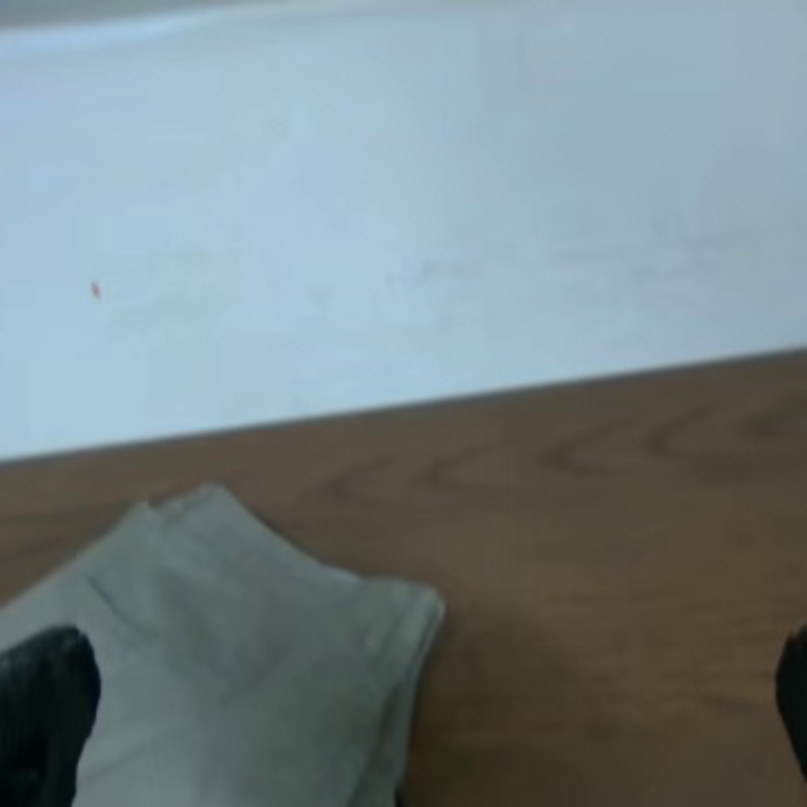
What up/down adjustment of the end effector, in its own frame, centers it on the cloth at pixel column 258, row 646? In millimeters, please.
Down: 218 mm.
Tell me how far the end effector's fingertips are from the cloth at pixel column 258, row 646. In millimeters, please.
Approx. 327 mm.
